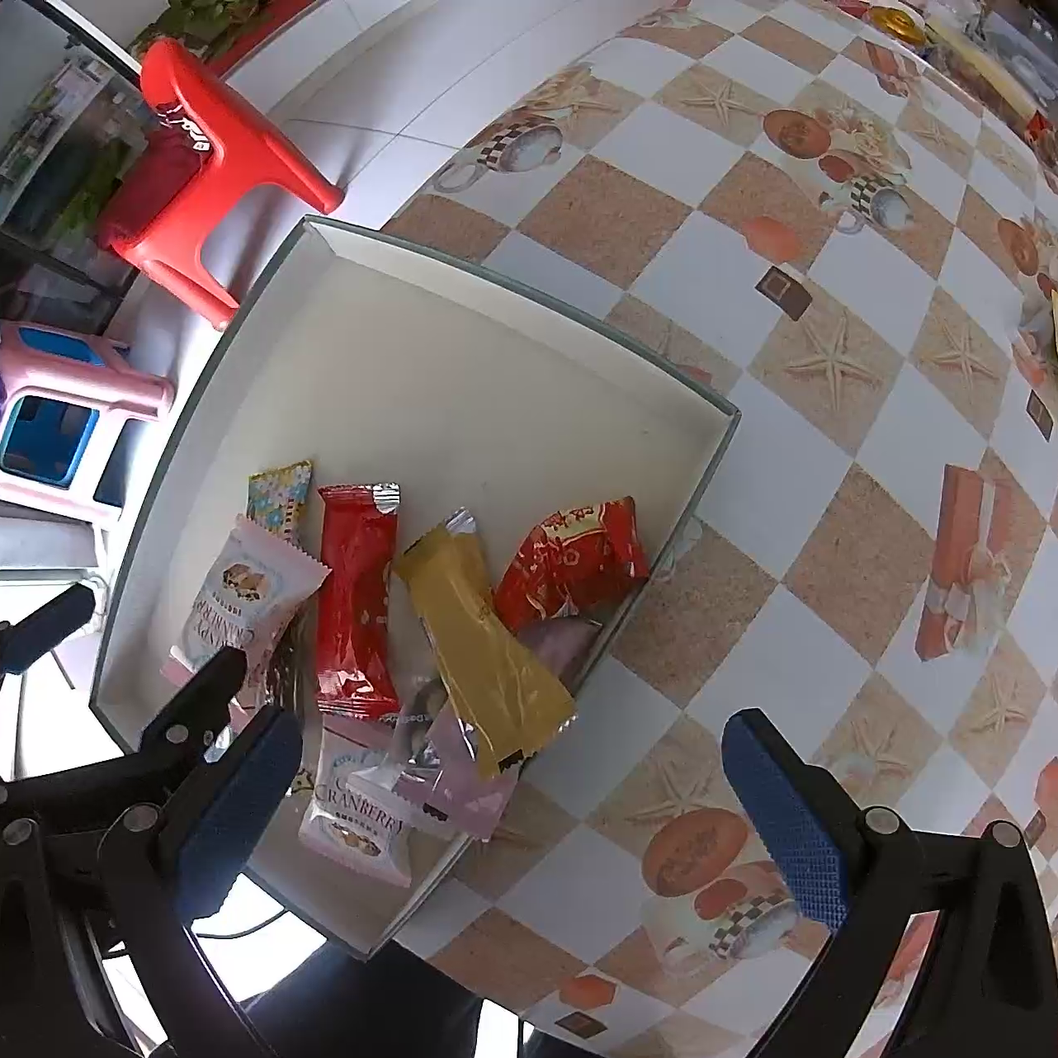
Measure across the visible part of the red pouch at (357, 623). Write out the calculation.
True span ≈ 9.4 cm
Endpoints: (357, 485), (358, 718)
Span in the image = √((358 - 357)² + (718 - 485)²) = 233 px
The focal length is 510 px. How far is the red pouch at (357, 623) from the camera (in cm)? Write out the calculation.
Distance from the camera = focal length · true span / span in the image = 510 · 9.4 / 233 = 20.6 cm
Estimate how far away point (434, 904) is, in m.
0.207
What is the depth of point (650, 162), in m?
0.191
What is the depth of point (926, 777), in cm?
16.6
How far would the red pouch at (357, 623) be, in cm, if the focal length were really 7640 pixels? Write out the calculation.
Distance from the camera = focal length · true span / span in the image = 7640 · 9.4 / 233 = 308.2 cm
